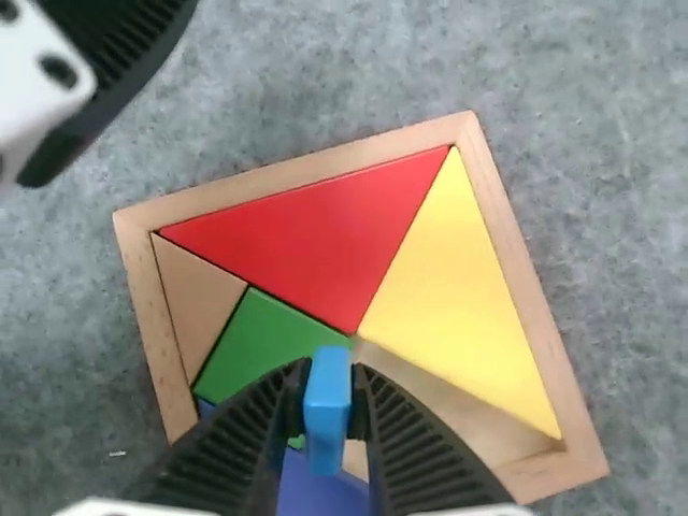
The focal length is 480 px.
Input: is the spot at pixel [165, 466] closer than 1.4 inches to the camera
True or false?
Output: false
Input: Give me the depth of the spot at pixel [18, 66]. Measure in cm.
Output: The depth is 8.1 centimeters.
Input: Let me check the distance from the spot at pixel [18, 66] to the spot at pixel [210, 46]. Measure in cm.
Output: Roughly 11.7 centimeters.
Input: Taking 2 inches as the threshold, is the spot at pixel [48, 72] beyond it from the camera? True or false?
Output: true
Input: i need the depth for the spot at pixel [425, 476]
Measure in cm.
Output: Depth: 8.3 centimeters.
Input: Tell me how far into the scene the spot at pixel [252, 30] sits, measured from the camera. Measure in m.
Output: Close to 0.188 meters.
